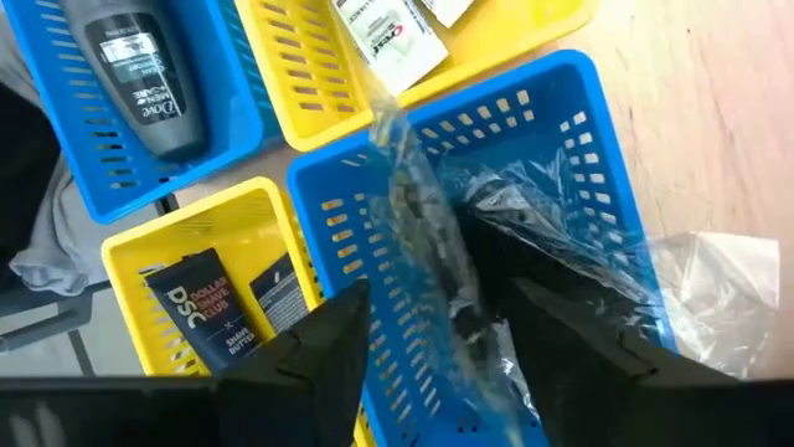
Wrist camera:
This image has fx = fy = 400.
Would moving the gripper 5 in in its pointing direction leave it still before the blue basket at (565, 148)?
Answer: no
Test item: indicate whether the blue basket at (565, 148) is located left or right of the gripper.
Answer: right
